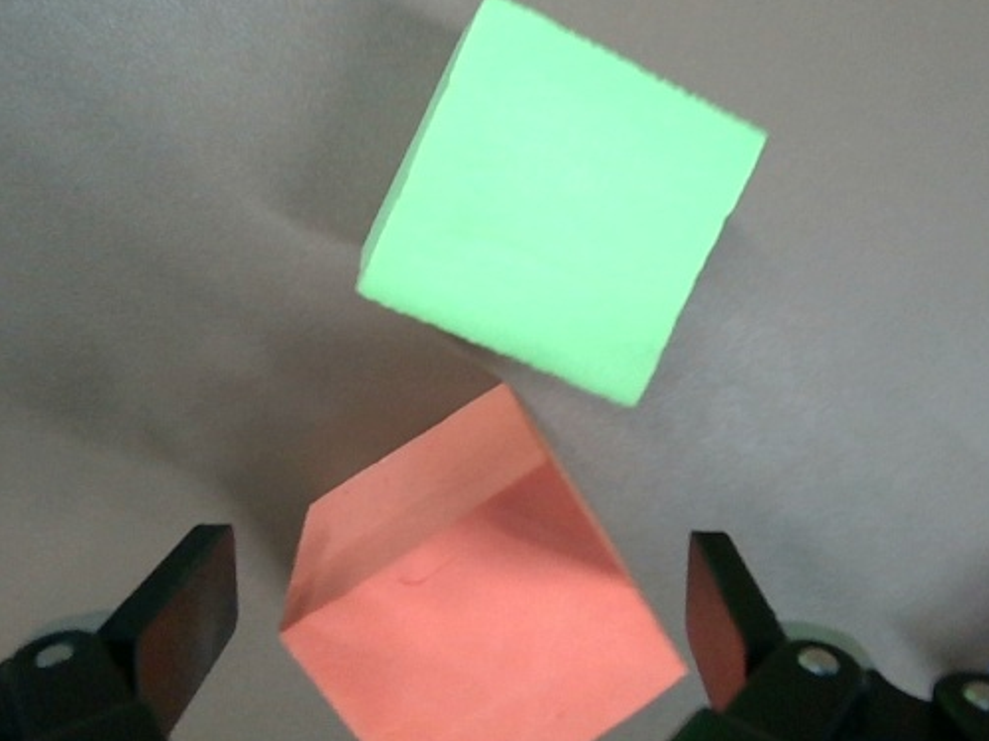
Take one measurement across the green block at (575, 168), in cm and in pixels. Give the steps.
Actual size ~ 6.0 cm
Edges: (487, 347), (628, 61)
Size in the image = sqrt((628 - 487)**2 + (347 - 61)**2) = 319 px
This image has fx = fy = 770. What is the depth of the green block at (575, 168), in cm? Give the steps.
Distance = focal length * actual size / size in the image = 770 * 6.0 / 319 = 14.5 cm
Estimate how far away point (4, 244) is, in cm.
18.4
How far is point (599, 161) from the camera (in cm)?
14.4
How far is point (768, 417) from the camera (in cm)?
22.3
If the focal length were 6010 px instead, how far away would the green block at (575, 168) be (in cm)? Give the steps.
Distance = focal length * actual size / size in the image = 6010 * 6.0 / 319 = 113.0 cm
